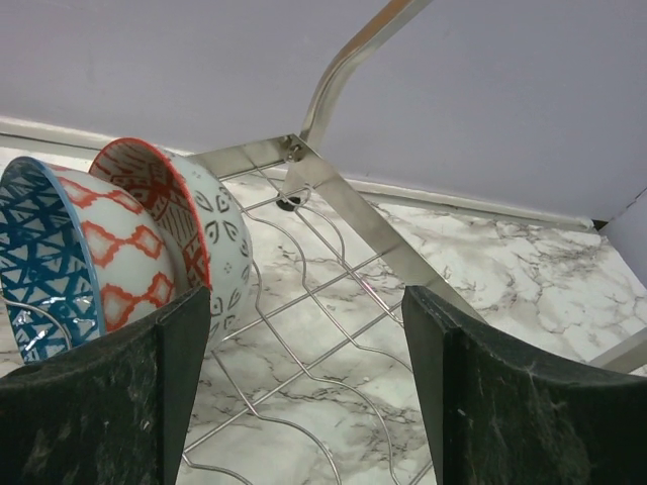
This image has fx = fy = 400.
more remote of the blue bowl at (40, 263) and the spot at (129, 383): the blue bowl at (40, 263)
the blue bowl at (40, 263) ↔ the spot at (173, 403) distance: 0.147 m
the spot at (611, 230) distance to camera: 0.583 m
